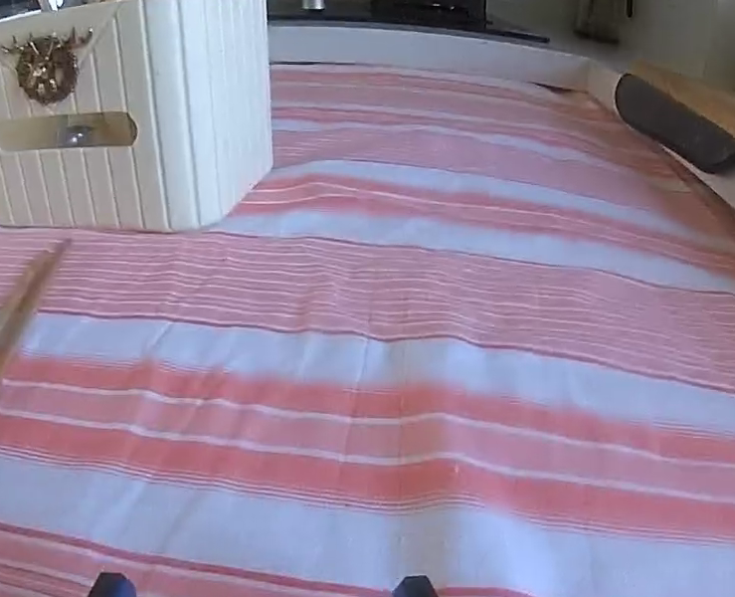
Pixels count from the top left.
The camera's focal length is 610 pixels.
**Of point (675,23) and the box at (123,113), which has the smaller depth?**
the box at (123,113)

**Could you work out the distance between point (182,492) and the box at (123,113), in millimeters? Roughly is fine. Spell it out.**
one hundred ninety-six millimetres

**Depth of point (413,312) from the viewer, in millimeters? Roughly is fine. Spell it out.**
two hundred fifty-one millimetres

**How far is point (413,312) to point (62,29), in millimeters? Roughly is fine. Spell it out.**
two hundred fourteen millimetres

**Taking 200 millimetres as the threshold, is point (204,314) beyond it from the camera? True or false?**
true

